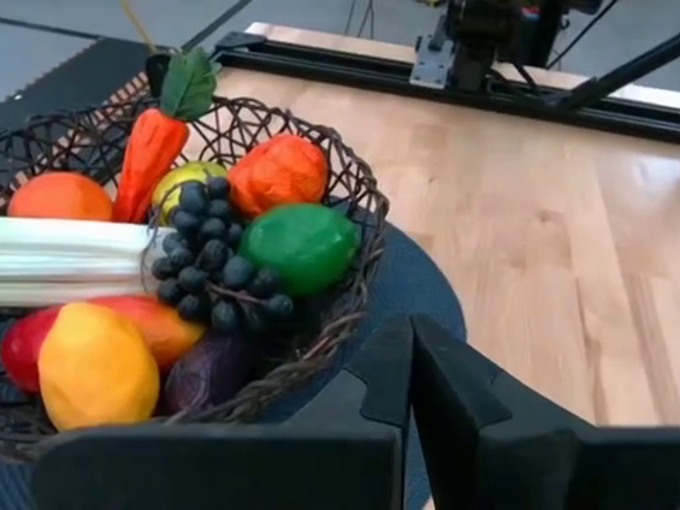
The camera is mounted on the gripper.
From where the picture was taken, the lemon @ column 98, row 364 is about 9 in away.
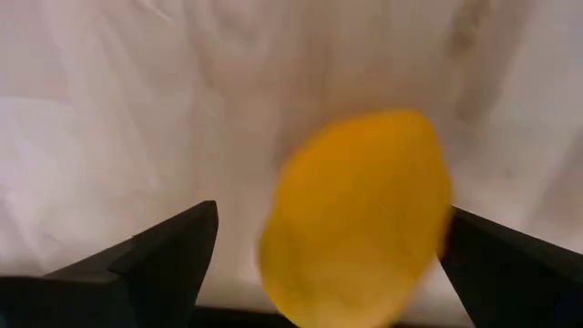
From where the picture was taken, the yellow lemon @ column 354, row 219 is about 3 in away.
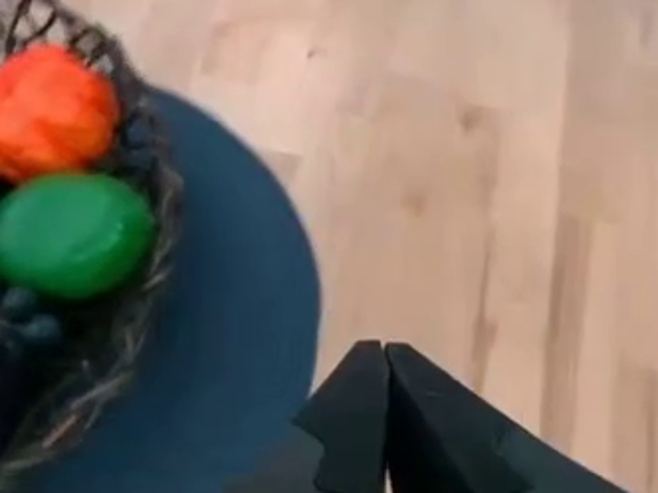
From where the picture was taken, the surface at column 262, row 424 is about 15 in away.
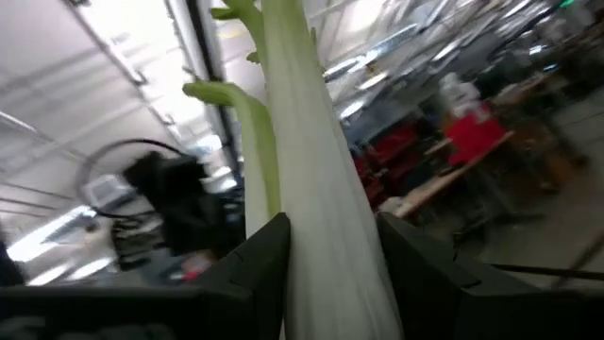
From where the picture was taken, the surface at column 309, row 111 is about 5 in away.
